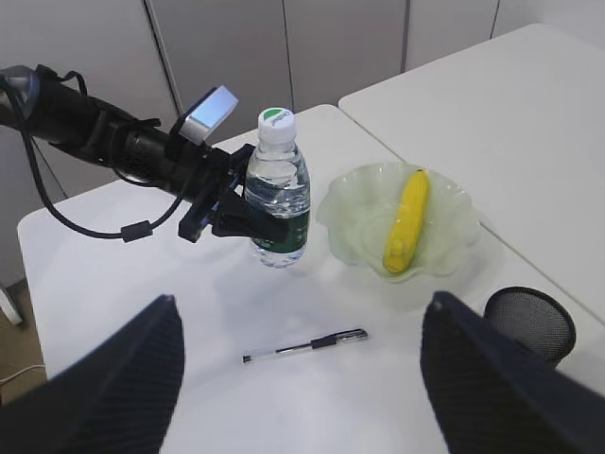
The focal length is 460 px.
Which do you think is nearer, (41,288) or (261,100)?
(41,288)

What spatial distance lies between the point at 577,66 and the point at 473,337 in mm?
1087

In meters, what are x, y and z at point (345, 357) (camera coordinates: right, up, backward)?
(0.049, -0.177, -0.554)

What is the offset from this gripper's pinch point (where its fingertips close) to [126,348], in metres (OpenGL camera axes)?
(-0.033, -0.001, 0.031)

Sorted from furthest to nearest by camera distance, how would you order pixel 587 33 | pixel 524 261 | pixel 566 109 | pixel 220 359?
pixel 587 33 > pixel 566 109 > pixel 524 261 > pixel 220 359

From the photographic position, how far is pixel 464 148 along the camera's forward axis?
2.694ft

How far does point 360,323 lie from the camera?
0.58 m

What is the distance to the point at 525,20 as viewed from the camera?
118.5 cm

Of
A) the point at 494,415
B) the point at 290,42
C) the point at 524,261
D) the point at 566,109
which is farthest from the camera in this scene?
the point at 290,42

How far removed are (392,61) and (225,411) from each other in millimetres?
1461

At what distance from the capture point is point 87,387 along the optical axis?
0.255ft

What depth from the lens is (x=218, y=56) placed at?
1.32m

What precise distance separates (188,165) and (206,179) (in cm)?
2.3

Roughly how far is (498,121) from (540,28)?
0.41m

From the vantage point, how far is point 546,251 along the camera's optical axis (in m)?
0.65

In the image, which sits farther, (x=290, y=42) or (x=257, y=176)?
(x=290, y=42)

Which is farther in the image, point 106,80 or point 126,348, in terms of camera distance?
point 106,80

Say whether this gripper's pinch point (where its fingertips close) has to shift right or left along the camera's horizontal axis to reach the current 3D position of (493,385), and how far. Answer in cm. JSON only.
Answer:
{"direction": "right", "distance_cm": 3.4}

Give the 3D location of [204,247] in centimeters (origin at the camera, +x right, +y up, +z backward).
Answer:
(-15.0, -5.7, -69.7)

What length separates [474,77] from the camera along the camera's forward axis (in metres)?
0.98

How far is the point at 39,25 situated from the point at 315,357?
959 millimetres

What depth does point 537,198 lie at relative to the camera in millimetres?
720

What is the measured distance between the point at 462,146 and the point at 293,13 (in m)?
0.78

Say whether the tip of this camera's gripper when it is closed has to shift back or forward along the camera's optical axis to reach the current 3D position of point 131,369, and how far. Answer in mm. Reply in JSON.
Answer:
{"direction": "back", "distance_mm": 33}

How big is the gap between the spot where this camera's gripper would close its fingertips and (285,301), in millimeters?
506

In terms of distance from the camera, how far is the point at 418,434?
48.7 cm

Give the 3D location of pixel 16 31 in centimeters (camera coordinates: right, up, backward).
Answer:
(-62.6, 38.7, -101.7)
